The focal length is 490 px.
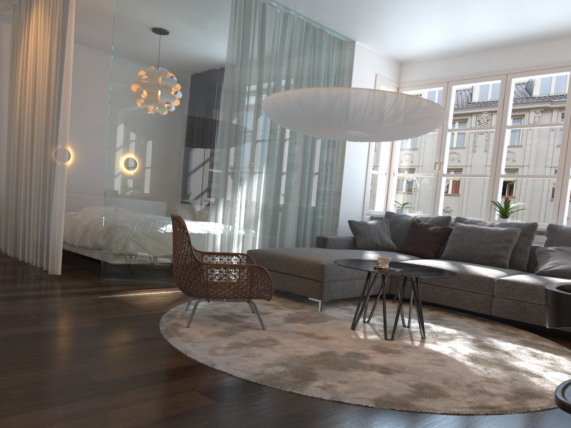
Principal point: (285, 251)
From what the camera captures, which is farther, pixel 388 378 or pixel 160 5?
pixel 160 5

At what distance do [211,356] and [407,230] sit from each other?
11.3ft

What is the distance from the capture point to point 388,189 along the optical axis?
21.2 ft

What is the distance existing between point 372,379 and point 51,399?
56.8 inches

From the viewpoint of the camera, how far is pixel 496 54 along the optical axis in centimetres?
546

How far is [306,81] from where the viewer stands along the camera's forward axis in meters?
5.18

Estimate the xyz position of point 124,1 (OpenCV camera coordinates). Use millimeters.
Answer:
(-1217, -1886, 3732)

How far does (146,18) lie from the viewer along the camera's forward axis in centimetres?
387

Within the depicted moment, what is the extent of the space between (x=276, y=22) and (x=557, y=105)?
59.8 meters

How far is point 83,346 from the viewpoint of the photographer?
2611mm

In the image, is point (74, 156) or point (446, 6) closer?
point (446, 6)

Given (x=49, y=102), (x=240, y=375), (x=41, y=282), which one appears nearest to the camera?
(x=240, y=375)

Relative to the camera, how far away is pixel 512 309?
386 cm

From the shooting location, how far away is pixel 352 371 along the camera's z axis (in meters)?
2.55

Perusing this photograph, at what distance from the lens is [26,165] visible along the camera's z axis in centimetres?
501

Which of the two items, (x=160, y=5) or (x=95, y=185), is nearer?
(x=160, y=5)

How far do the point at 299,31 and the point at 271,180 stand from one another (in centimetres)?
155

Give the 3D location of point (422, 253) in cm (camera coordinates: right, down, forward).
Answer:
(141, 3, 506)

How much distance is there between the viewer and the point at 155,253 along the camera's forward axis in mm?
4178

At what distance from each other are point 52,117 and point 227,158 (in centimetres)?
163

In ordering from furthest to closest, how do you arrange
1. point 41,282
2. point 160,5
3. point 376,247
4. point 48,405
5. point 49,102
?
point 376,247 → point 49,102 → point 41,282 → point 160,5 → point 48,405

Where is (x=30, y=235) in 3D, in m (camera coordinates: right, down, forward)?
(-2.52, -0.15, 4.87)

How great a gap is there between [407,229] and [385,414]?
3645 mm
